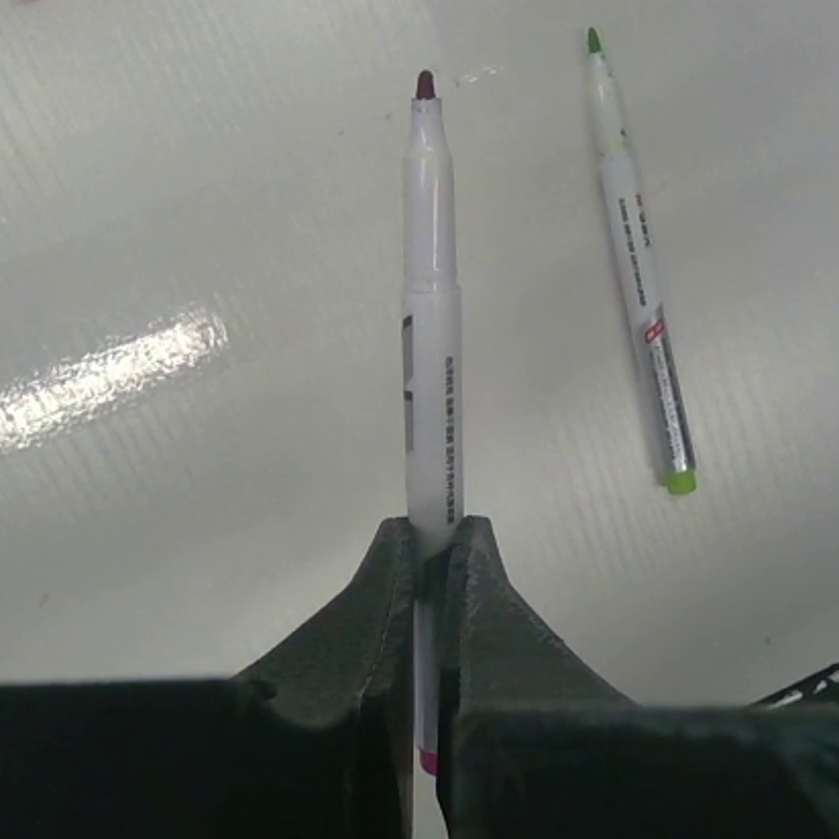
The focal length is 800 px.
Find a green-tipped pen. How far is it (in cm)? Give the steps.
Location: (638, 263)
Opposite edges: (588, 29), (681, 490)
Size in the image = sqrt((681 - 588)**2 + (490 - 29)**2) = 470 px
Actual size ~ 13.3 cm
Distance from the camera = focal length * actual size / size in the image = 800 * 13.3 / 470 = 22.6 cm
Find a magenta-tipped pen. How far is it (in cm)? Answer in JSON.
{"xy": [432, 273], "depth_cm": 13.4}
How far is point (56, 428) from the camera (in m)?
0.213
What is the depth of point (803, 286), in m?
0.241
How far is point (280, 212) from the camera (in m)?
0.215
